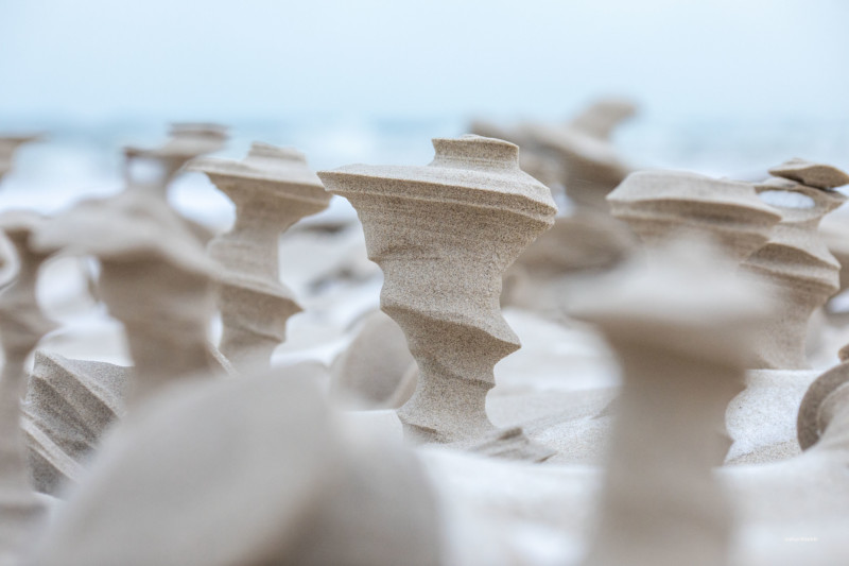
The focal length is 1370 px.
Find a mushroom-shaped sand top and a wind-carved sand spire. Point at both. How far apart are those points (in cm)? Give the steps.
Mushroom-shaped sand top: at (454, 177), depth: about 50.7 cm
Wind-carved sand spire: at (449, 273), depth: about 52.8 cm
Gap in the image plane: about 3.5 cm
Depth gap = 52.8 - 50.7 = 2.1 cm
Straight-line distance = sqrt(gap in the image plane^2 + depth gap^2) = sqrt(3.5^2 + 2.1^2) = 4.1 cm
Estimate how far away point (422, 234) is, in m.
0.53
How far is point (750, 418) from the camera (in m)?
0.55
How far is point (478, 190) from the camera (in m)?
0.50
